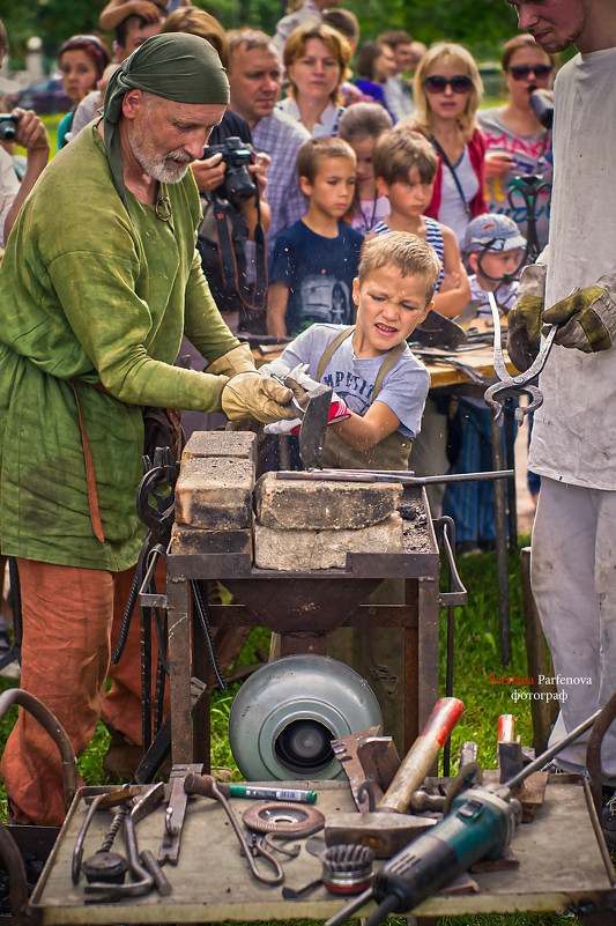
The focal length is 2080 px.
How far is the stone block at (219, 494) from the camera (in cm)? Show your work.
Edges: (175, 492), (253, 492)
True span across the view ≈ 16.9 cm
Span in pixels = 253 - 175 = 78 px
Depth = focal length × true span / span in pixels = 2080 × 16.9 / 78 = 450.7 cm
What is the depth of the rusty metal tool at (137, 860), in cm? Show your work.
Edges: (162, 782), (162, 895)
True span across the view ≈ 18.8 cm
Span in pixels = 895 - 782 = 113 px
Depth = focal length × true span / span in pixels = 2080 × 18.8 / 113 = 346.1 cm
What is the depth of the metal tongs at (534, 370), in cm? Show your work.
Edges: (489, 292), (499, 425)
True span across the view ≈ 33.8 cm
Span in pixels = √((499 - 489)² + (425 - 292)²) = 133 px
Depth = focal length × true span / span in pixels = 2080 × 33.8 / 133 = 528.6 cm
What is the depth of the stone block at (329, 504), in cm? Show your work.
Edges: (254, 500), (400, 500)
True span across the view ≈ 31.1 cm
Span in pixels = 400 - 254 = 146 px
Depth = focal length × true span / span in pixels = 2080 × 31.1 / 146 = 443.1 cm
